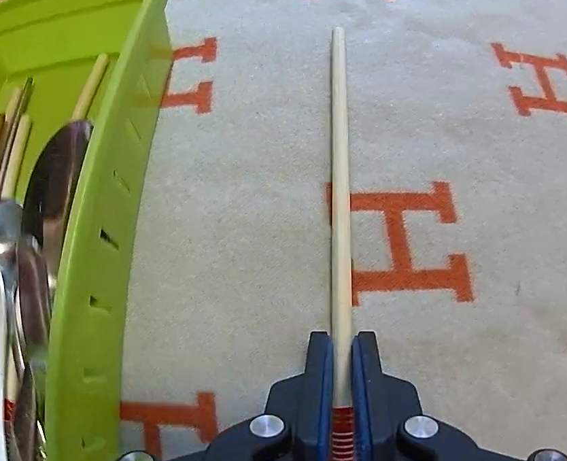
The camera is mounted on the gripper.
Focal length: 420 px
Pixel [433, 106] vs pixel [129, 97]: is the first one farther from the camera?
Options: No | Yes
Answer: Yes
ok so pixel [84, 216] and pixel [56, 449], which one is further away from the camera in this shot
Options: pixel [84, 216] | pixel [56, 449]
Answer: pixel [84, 216]
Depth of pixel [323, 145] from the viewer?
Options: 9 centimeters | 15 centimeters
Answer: 15 centimeters
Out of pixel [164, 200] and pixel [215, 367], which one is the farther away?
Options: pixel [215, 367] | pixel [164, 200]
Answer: pixel [164, 200]
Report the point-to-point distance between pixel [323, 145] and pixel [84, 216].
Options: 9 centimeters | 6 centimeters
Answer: 9 centimeters
